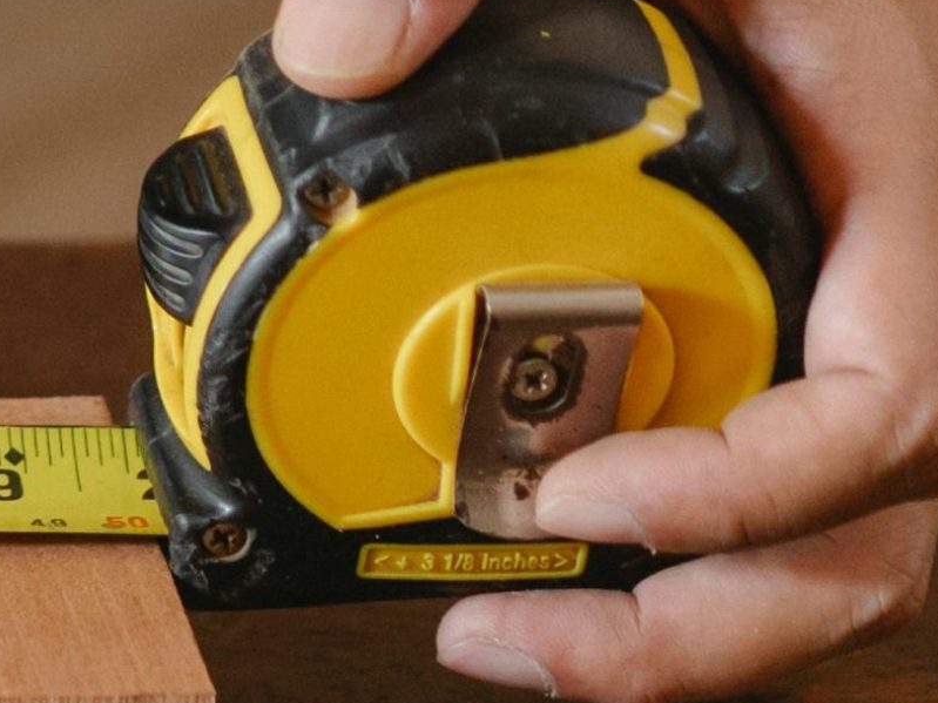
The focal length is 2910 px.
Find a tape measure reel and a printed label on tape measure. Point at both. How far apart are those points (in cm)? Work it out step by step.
Tape measure reel: at (441, 266), depth ≈ 32.9 cm
Printed label on tape measure: at (471, 562), depth ≈ 35.5 cm
Offset across the image ≈ 3.7 cm
Depth offset = 35.5 − 32.9 = 2.6 cm
Distance = √(offset across the image² + depth offset²) = √(3.7² + 2.6²) = 4.5 cm
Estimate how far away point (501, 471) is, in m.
0.345
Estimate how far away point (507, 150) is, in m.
0.321
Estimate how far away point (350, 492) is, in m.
0.346
